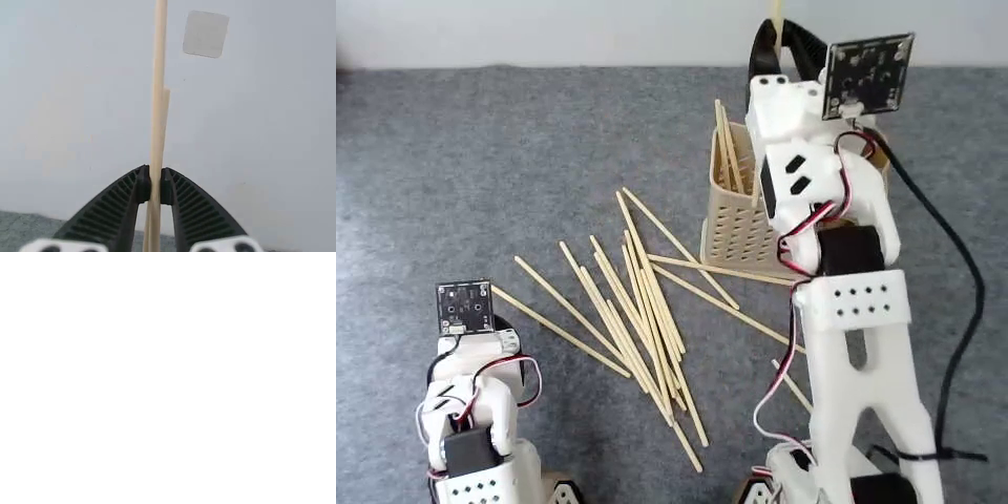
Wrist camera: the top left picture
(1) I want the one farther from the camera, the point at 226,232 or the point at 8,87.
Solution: The point at 8,87 is farther.
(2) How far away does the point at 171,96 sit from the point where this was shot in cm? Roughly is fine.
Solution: The point at 171,96 sits about 40 centimetres away.
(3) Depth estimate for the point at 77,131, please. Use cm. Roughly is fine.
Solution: Looks like 43 centimetres.
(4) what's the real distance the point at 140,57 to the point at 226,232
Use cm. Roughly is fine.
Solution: Close to 34 centimetres.
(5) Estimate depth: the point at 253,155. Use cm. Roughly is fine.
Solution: That's 42 centimetres.
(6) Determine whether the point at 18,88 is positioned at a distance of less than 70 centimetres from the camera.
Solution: yes
